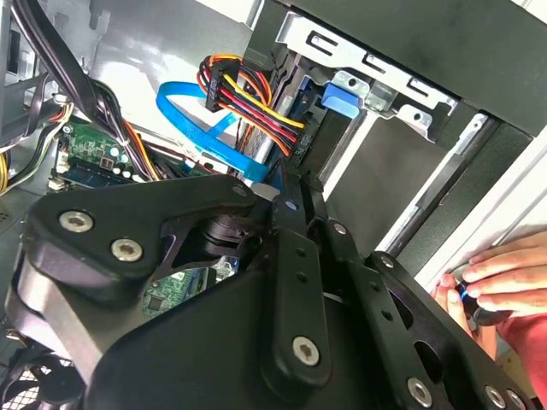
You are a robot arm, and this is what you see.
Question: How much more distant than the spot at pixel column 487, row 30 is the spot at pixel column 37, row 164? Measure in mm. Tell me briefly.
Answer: Depth difference is 181 mm.

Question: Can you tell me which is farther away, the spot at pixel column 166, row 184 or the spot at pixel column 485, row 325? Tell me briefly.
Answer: The spot at pixel column 485, row 325 is farther.

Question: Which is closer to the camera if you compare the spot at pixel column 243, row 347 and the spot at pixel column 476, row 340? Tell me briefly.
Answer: Going with the spot at pixel column 243, row 347.

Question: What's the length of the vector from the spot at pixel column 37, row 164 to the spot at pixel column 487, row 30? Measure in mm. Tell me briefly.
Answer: approx 349 mm

